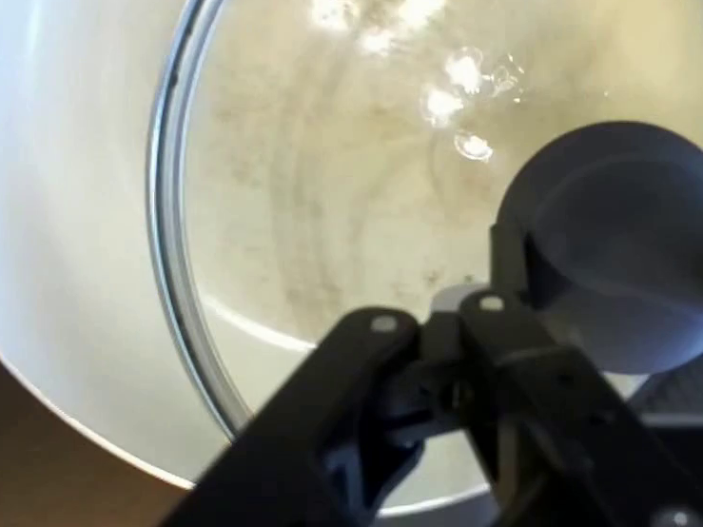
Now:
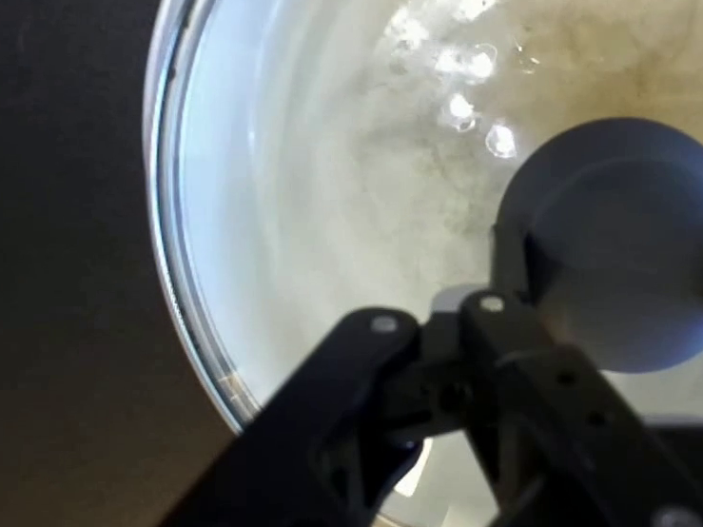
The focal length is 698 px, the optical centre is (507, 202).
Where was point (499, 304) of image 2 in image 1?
on the gripper
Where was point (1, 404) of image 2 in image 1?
out of view
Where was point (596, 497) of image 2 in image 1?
on the gripper
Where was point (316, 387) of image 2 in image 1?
on the gripper
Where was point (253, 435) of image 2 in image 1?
on the gripper
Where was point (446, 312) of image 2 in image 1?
on the gripper
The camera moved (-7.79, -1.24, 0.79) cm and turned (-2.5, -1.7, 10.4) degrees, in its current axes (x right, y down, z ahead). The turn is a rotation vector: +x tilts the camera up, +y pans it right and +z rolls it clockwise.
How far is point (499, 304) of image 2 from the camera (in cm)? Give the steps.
Match in image 1: it moves with the camera, so can't triangulate
Depth by eye ~ 12.5 cm
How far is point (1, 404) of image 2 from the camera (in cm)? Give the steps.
Match in image 1: out of view, so can't triangulate
Depth by eye ~ 31.2 cm
